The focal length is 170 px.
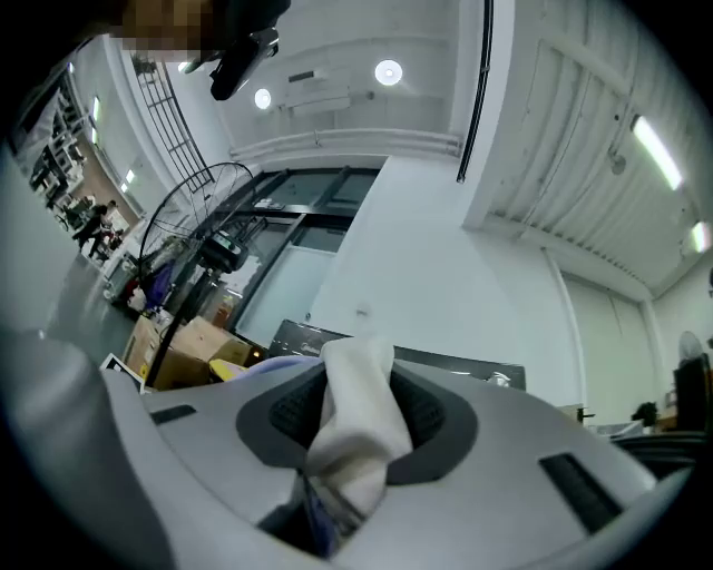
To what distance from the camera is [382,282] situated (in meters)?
1.326

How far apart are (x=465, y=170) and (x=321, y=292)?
2792 mm

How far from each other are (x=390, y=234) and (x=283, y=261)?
1.345m

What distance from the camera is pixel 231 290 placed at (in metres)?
1.811

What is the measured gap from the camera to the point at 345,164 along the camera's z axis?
3.492 metres

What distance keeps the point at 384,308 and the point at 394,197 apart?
1556 mm

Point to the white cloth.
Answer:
(357, 413)

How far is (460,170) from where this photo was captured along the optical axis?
2.171 m

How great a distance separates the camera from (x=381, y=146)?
3096 mm

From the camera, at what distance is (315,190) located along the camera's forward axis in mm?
3187

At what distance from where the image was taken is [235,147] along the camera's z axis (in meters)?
3.967

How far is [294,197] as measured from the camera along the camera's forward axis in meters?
3.122

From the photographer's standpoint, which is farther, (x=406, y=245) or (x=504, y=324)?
(x=406, y=245)

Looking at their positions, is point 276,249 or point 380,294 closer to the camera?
point 380,294

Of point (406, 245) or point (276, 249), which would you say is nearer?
point (406, 245)

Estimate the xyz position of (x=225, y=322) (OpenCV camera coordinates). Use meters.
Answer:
(-1.225, 0.420, 1.323)

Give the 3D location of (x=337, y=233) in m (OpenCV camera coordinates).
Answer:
(-0.264, -0.642, 2.346)

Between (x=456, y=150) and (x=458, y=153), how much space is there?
68 mm
